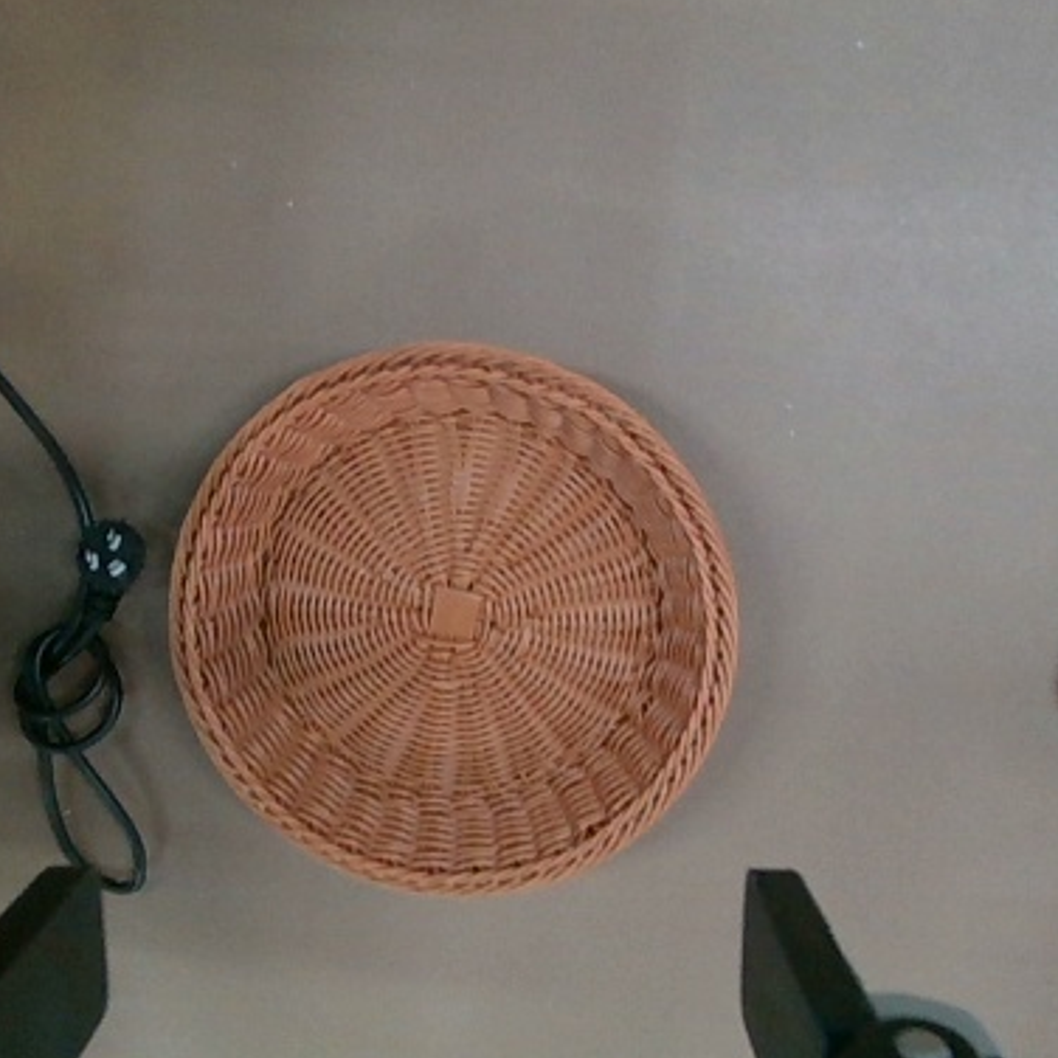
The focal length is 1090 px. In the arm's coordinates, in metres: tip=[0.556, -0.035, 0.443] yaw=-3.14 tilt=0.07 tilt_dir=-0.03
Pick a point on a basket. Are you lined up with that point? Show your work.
Basket: pixel (454, 620)
Going straight down, the gripper lands at: (544, 499)
Gap right in the image ≈ -0.050 m
Gap up in the image ≈ -0.067 m
Image right, in the arm's axes = (cos(yaw), sin(yaw)) = (cos(-3.14), sin(-3.14)) = (-1.000, -0.002)
Image up, in the arm's axes = (-sin(yaw), cos(yaw)) = (0.002, -1.000)
Move = gap right · image right + gap up · image up = -0.050 · (-1.000, -0.002) + (-0.067) · (0.002, -1.000) = (0.050, 0.067) m
New position = tip + move = (0.556, -0.035) + (0.050, 0.067) = (0.606, 0.032) m
Distance to move = √(0.050² + 0.067²) = 0.084 m
Lined up (within 0.02 m)? 0.084 ≥ 0.02, so no
